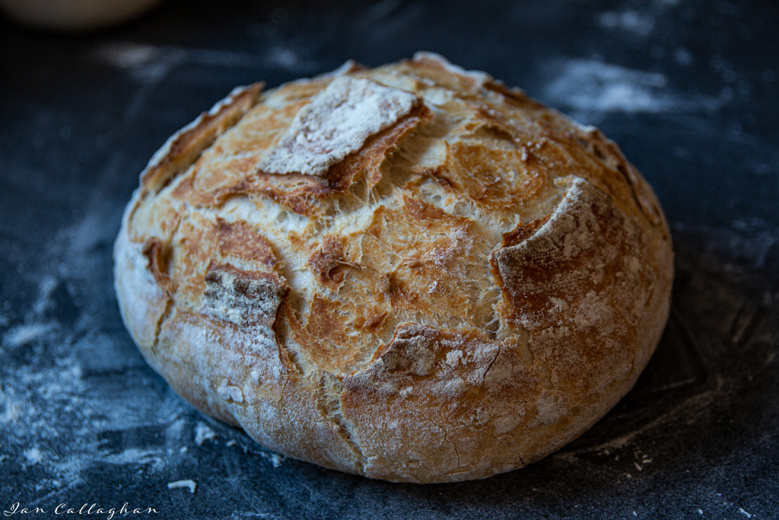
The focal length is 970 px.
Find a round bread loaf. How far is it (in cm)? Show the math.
Location: (395, 271)
Endpoints: (115, 248), (668, 295)
Span in the image = sqrt((668 - 115)^2 + (295 - 248)^2) = 555 px
Actual span ≈ 21.5 cm
Distance from the camera = focal length * actual span / span in the image = 970 * 21.5 / 555 = 37.6 cm
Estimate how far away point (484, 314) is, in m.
0.365
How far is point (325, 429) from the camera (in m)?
0.367
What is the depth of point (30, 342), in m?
0.439
